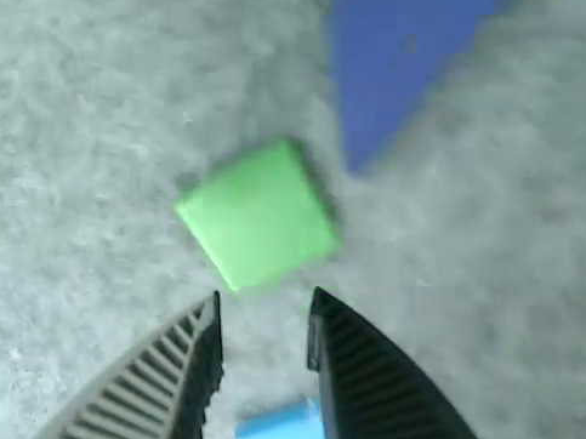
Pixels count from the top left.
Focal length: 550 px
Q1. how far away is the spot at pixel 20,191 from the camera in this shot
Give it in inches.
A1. The spot at pixel 20,191 has a depth from the camera of 5.8 inches.

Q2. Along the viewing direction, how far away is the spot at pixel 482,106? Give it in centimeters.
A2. In camera coordinates, the spot at pixel 482,106 has a depth of 13.7 centimeters.

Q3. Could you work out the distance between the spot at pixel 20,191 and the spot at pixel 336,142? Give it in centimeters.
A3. Measured in 3D, the distance from the spot at pixel 20,191 to the spot at pixel 336,142 is 8.6 centimeters.

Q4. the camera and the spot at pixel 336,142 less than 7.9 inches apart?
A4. Yes.

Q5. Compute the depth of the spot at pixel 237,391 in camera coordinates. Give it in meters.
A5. Looking through the camera, the spot at pixel 237,391 is about 0.181 meters away.

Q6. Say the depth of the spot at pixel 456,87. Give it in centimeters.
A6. From the viewpoint of this photo, the spot at pixel 456,87 is 13.5 centimeters away.

